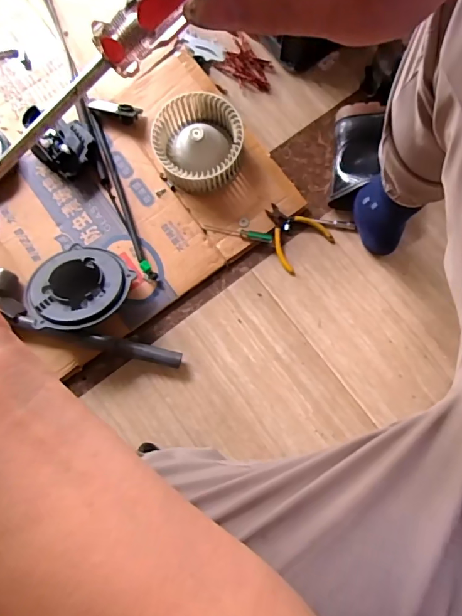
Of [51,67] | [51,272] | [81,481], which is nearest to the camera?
[81,481]

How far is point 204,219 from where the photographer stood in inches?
28.50

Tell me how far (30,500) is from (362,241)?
66.9 centimetres

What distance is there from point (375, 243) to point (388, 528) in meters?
0.50

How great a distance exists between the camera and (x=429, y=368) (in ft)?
2.26

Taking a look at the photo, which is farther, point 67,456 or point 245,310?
point 245,310

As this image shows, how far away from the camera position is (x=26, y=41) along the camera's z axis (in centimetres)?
79.5

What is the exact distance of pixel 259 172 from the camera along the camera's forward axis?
73.4 centimetres

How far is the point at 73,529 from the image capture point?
0.451 feet

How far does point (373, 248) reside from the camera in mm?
699

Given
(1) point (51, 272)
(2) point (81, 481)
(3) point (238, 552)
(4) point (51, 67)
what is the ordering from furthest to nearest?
(4) point (51, 67), (1) point (51, 272), (3) point (238, 552), (2) point (81, 481)

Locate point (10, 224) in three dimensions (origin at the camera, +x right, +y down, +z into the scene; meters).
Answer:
(-0.382, -0.144, 0.741)

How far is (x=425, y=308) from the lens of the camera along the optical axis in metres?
0.71

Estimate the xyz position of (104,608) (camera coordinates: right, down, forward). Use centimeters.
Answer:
(-3.9, 9.3, 13.2)

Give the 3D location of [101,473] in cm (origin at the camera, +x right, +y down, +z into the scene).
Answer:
(-4.6, 5.9, 15.3)

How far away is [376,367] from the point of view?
69.0 centimetres

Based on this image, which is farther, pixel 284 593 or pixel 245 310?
pixel 245 310

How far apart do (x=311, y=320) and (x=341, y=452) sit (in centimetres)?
42.2

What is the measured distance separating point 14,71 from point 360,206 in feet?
2.22

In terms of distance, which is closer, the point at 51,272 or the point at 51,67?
the point at 51,272

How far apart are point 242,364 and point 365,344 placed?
20.3cm

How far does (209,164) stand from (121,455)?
0.60m

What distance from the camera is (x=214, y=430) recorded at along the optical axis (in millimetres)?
683
